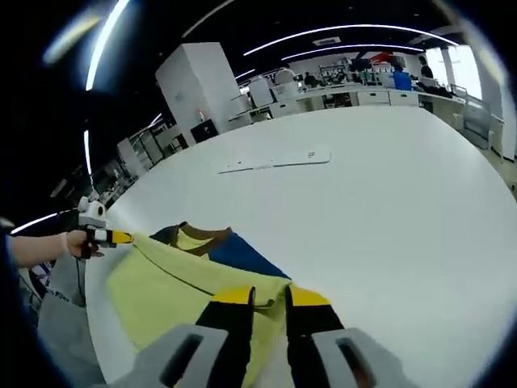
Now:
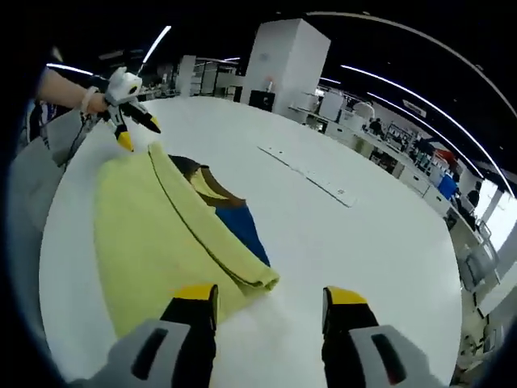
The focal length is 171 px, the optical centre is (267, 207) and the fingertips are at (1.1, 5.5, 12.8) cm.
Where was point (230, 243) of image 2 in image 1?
[234, 278]
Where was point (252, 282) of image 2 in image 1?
[266, 303]
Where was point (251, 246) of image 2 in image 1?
[254, 267]
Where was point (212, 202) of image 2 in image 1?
[203, 250]
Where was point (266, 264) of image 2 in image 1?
[276, 275]
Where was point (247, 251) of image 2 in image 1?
[252, 275]
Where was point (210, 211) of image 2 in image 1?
[204, 260]
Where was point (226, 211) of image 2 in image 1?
[218, 250]
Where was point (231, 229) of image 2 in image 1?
[229, 264]
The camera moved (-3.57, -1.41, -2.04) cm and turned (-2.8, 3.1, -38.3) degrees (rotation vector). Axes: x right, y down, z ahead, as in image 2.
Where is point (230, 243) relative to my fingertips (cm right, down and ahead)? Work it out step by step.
In image 1: (234, 278)
Lens distortion: too large to triangulate
Depth ≈ 17.8 cm
Right of the camera ≈ -3.9 cm
Down from the camera ≈ 3.9 cm
From the fingertips = (right, down, depth) − fingertips = (-3.9, 3.9, 17.8) − (1.1, 5.5, 12.8) = (-5.0, -1.6, 5.0) cm
Would closing now pinch that exact spot? no
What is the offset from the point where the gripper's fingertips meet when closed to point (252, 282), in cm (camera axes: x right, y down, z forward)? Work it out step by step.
In image 1: (266, 303)
Lens distortion: too large to triangulate
Depth ≈ 14.1 cm
Right of the camera ≈ -1.3 cm
Down from the camera ≈ 6.7 cm
From the fingertips = (right, down, depth) − fingertips = (-1.3, 6.7, 14.1) − (1.1, 5.5, 12.8) = (-2.4, 1.2, 1.3) cm
Would closing now pinch that exact spot? maybe
